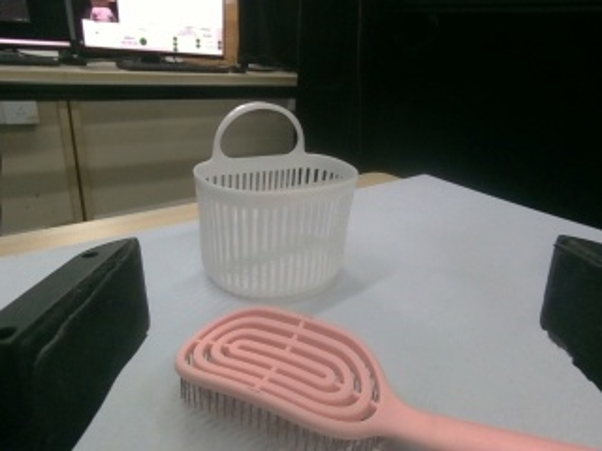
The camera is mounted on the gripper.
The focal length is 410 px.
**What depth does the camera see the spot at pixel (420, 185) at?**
Looks like 25.6 inches.

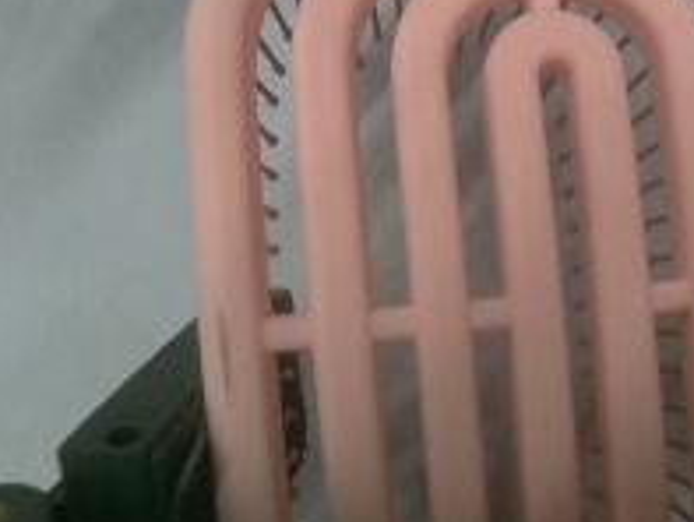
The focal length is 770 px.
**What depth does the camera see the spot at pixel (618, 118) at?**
Looks like 2.7 inches.

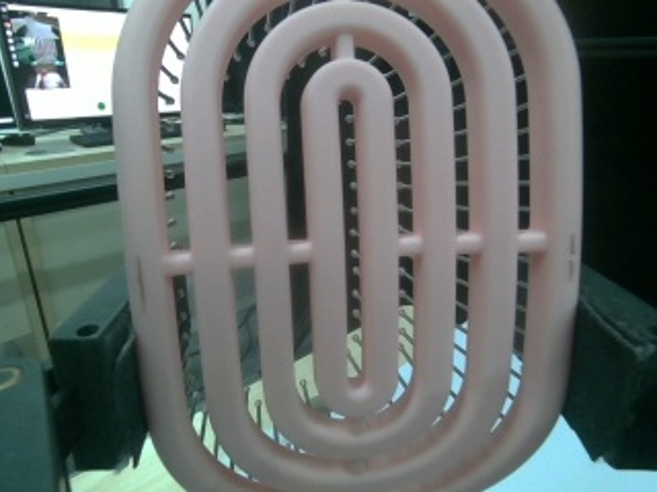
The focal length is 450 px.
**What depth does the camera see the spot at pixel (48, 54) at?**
Looks like 51.7 inches.

